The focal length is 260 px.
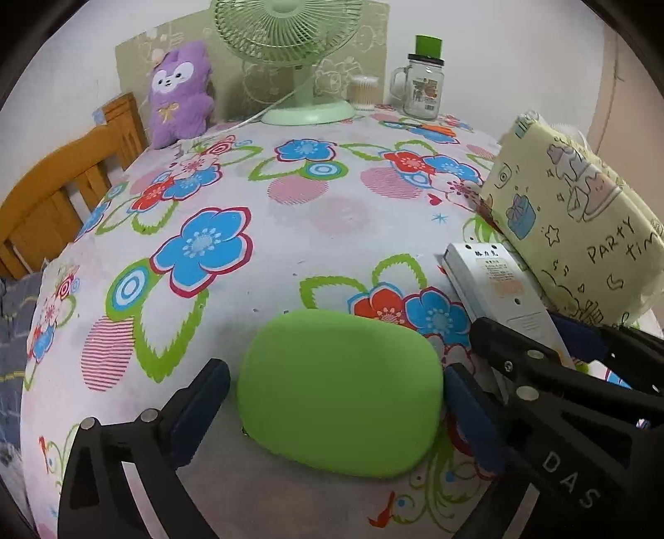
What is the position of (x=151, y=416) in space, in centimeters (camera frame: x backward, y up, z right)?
(-6.2, -4.2, -6.2)

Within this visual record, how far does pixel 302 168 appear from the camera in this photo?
23.7 centimetres

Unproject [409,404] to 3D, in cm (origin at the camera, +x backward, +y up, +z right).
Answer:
(-9.5, -4.7, 3.1)

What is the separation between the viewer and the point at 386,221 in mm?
182

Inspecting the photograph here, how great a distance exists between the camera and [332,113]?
1.154 ft

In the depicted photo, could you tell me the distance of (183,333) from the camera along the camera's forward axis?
124 millimetres

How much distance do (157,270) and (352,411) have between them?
16.1 cm

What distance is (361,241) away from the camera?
0.168 metres

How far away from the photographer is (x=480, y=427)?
0.063m

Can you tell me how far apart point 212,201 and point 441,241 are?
0.649ft

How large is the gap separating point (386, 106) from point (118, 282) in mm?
592

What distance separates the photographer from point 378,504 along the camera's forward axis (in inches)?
3.00

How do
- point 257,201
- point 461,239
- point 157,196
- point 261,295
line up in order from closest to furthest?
1. point 261,295
2. point 461,239
3. point 257,201
4. point 157,196

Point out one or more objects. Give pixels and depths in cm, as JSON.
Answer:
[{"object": "table", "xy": [290, 216], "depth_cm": 18.6}, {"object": "green oval case", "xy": [338, 393], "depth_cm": 9.8}]

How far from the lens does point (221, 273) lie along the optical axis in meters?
0.150

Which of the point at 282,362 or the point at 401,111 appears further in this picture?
the point at 401,111

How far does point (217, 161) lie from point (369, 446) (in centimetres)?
32.8

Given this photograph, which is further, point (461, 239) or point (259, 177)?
point (259, 177)
